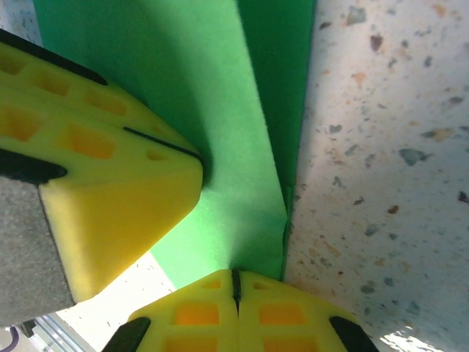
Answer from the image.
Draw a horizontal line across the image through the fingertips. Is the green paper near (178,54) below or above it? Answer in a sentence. The green paper near (178,54) appears above the fingertips in the image.
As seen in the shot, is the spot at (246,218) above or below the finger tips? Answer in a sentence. In the shot, the spot at (246,218) is above the finger tips.
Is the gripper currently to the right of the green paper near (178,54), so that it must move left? yes
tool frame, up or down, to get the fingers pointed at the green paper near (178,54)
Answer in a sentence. In the tool frame, pointing straight at the green paper near (178,54) requires the gripper to move up.
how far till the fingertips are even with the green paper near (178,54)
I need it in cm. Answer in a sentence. Along the gripper's pointing direction, the green paper near (178,54) lies ahead of the fingertips by 0.7 cm.
